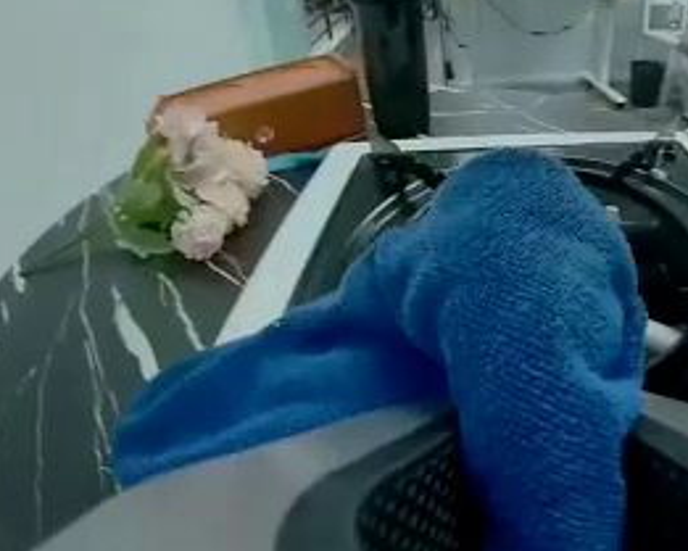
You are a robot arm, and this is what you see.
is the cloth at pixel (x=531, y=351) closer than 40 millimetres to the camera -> no
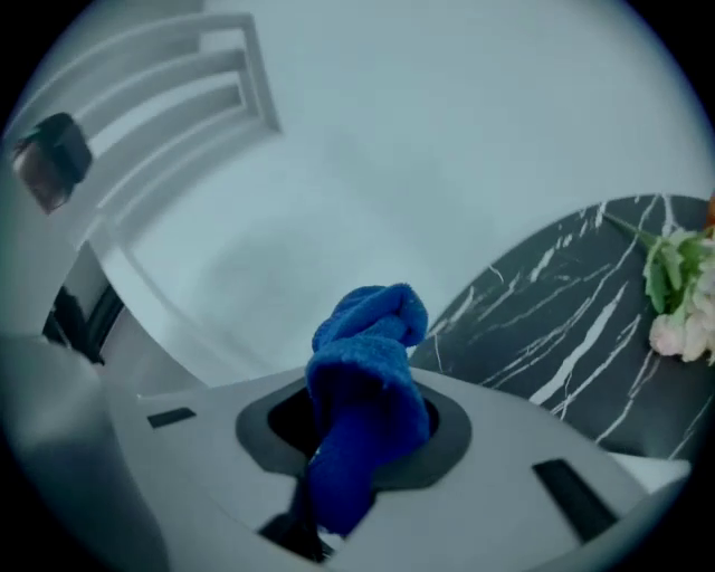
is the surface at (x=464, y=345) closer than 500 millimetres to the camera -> yes
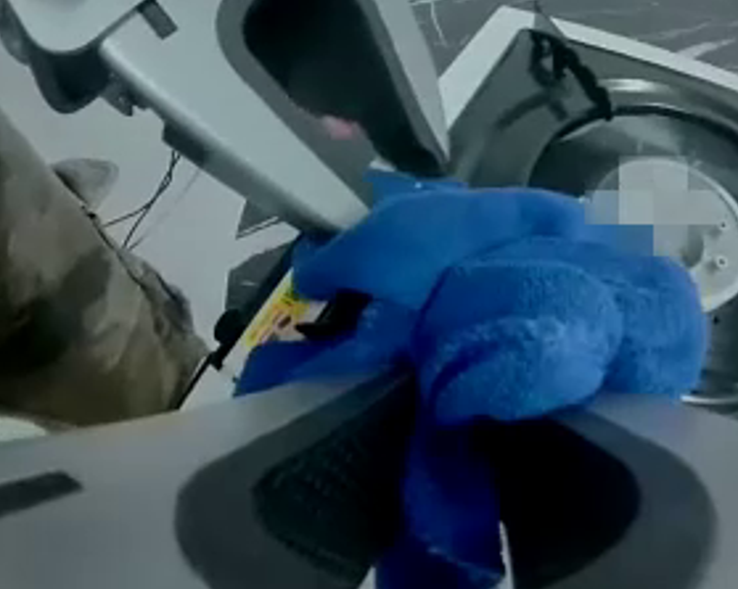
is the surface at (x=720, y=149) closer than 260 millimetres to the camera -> yes
